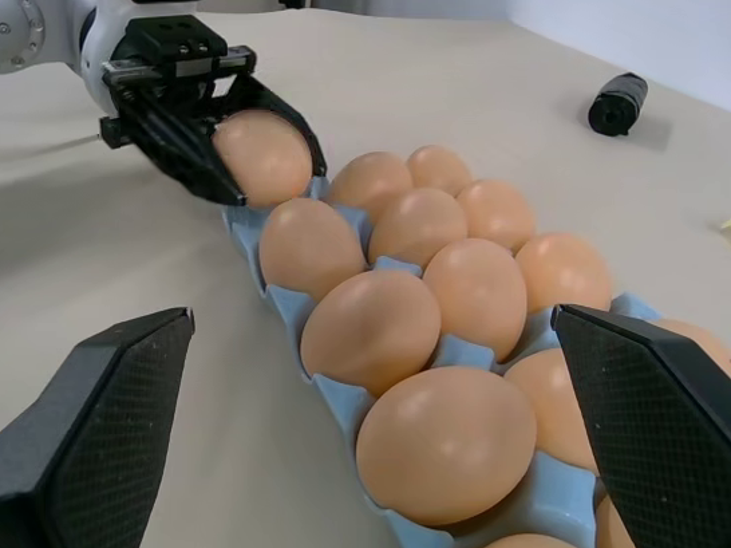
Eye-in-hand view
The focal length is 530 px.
Prompt: Find which of the point at (520, 335) and the point at (82, 361) lies farther from the camera. Reply in plain English.
Response: The point at (520, 335) is farther.

Prompt: More than 100 millimetres between the camera and the point at (281, 283)?
Response: Yes.

Prompt: distance from the point at (520, 335) to the point at (281, 283)? Reply in plain English.
Response: My estimate is 92 millimetres.

Prompt: Estimate how far the point at (664, 547) lies from the point at (236, 425) in the physical scene. Reply in plain English.
Response: I'd say 145 millimetres.

Prompt: Please determine whether the point at (236, 425) is closer to the camera than the point at (664, 547).
Response: No.

Prompt: how far the point at (82, 361) from the point at (360, 533)
Reply in plain English.
Response: Best guess: 118 millimetres.

Prompt: Determine whether the point at (360, 533) is located at a distance greater than 400 millimetres from the camera.
Response: No.

Prompt: Find the distance between the point at (224, 386) and the camera. Reply in plain English.
Response: Approximately 200 millimetres.

